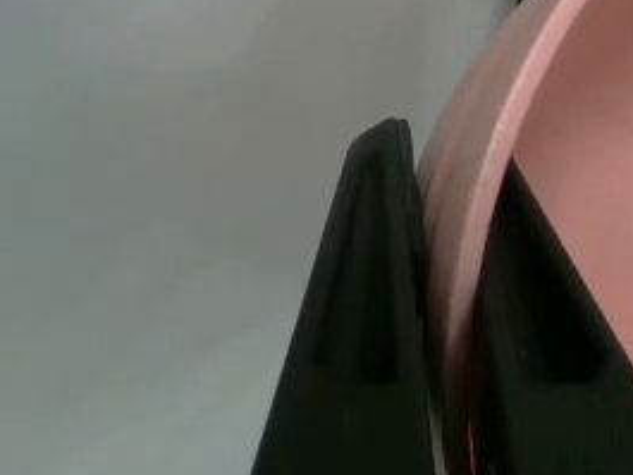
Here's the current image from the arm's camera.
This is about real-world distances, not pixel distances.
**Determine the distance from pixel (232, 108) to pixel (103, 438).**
Approx. 110 mm

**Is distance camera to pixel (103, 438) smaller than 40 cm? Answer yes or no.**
Yes

